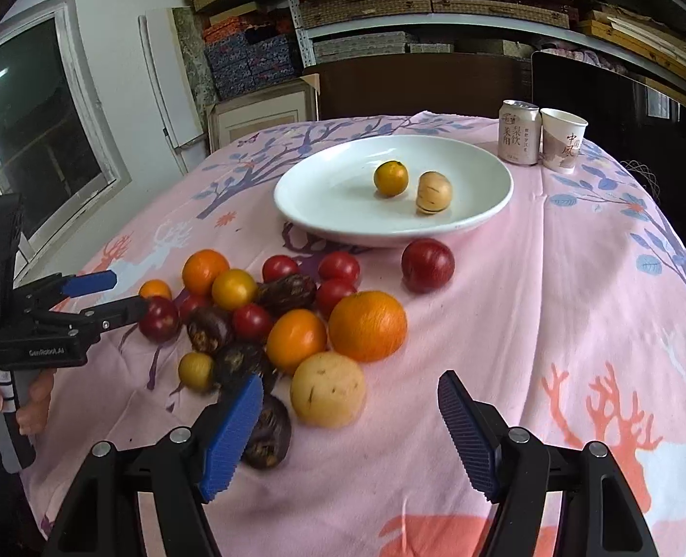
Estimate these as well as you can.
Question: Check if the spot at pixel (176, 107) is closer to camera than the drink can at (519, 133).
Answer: no

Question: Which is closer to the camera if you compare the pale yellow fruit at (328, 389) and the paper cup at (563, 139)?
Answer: the pale yellow fruit

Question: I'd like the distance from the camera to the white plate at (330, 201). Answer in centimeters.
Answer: 32.9 cm

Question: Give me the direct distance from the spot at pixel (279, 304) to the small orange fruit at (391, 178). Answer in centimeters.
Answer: 18.4 cm

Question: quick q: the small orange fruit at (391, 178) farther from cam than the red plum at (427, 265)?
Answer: yes

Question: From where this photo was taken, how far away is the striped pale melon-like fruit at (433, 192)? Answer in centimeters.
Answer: 26.1 cm

